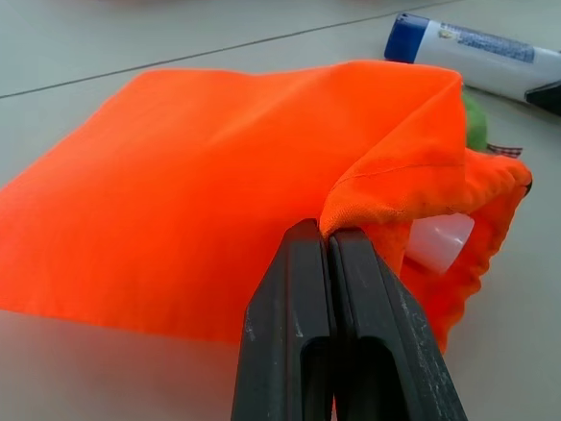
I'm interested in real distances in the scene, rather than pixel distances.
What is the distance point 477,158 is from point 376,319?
9.8 centimetres

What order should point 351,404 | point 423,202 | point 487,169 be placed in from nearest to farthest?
point 351,404 → point 423,202 → point 487,169

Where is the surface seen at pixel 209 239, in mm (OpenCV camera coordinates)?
(-19, 8, 103)

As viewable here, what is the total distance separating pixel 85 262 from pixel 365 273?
8.1 centimetres

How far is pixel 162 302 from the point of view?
10.5 cm

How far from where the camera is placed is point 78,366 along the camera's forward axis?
11.4 cm

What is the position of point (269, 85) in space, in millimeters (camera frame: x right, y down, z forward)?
(-5, -56, 169)

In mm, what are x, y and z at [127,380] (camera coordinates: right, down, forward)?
(-46, 51, 113)

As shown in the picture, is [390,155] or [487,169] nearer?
[390,155]

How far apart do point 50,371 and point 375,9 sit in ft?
1.21

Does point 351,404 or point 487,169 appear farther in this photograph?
point 487,169

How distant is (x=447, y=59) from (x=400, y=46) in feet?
0.11

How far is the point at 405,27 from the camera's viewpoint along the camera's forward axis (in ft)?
0.87

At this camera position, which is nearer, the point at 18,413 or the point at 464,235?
the point at 18,413

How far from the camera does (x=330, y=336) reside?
0.204 ft

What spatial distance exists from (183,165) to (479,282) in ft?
0.39

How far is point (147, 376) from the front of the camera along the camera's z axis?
0.11 meters

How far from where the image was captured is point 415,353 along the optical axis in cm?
5.9

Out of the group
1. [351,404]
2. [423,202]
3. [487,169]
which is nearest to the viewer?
[351,404]

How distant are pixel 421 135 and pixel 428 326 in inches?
2.54

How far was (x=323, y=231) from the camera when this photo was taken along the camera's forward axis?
0.09m

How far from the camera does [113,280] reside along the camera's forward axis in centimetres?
10.7

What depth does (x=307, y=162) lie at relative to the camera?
117mm
